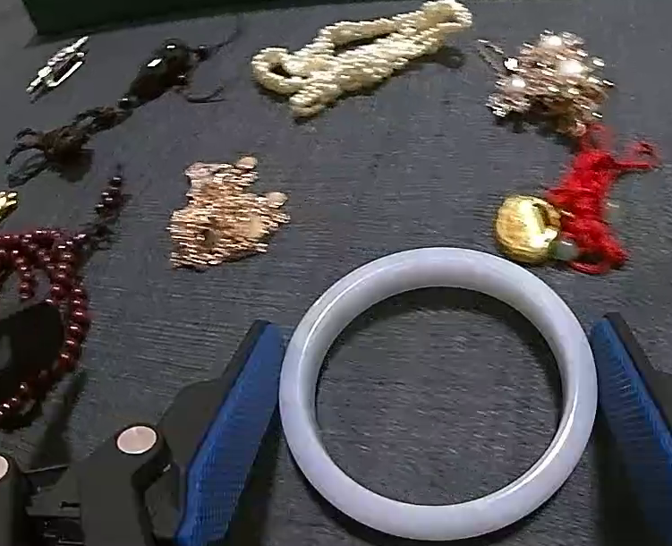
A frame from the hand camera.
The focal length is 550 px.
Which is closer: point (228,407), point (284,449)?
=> Point (228,407)
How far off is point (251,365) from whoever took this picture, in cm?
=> 10.9 centimetres
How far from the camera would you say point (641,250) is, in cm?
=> 13.1 centimetres
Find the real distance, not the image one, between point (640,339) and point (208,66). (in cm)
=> 19.8 centimetres
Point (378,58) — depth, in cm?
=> 18.9 centimetres
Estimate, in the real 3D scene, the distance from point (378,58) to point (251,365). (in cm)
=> 12.9 centimetres
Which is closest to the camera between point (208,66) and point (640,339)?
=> Point (640,339)
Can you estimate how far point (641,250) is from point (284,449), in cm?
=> 10.5 centimetres
